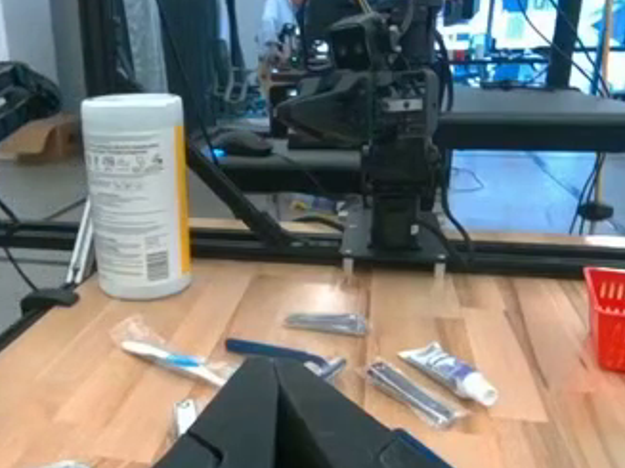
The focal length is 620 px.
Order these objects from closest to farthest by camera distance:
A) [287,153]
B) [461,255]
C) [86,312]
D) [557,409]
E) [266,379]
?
[266,379] < [557,409] < [86,312] < [461,255] < [287,153]

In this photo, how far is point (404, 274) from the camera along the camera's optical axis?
76.2 cm

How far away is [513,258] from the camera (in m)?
0.78

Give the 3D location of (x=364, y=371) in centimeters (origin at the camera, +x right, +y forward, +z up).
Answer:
(4.2, 53.4, -11.8)

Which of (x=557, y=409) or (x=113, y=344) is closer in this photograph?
(x=557, y=409)

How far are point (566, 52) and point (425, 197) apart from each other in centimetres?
95.9

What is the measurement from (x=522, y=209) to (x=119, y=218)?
11.195 ft

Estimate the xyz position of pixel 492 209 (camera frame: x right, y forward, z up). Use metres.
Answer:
(1.006, 3.737, 0.134)

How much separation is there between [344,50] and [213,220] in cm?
37.8

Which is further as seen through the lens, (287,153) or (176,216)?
(287,153)

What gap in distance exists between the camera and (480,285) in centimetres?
72.9

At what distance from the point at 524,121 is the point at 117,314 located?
2.573ft

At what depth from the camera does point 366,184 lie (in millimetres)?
764

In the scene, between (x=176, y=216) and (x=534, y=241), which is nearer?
(x=176, y=216)

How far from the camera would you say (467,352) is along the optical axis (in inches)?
22.60

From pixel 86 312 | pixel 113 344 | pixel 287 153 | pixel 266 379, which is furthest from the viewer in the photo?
pixel 287 153

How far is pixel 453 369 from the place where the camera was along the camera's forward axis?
515mm

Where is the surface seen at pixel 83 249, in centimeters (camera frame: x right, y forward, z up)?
(-27.6, 72.0, -1.8)

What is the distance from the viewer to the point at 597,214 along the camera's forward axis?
4.454 feet

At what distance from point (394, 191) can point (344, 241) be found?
8.8cm

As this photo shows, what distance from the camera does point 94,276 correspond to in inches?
28.61

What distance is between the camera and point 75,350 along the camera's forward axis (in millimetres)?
543

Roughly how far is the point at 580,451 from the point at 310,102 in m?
0.34
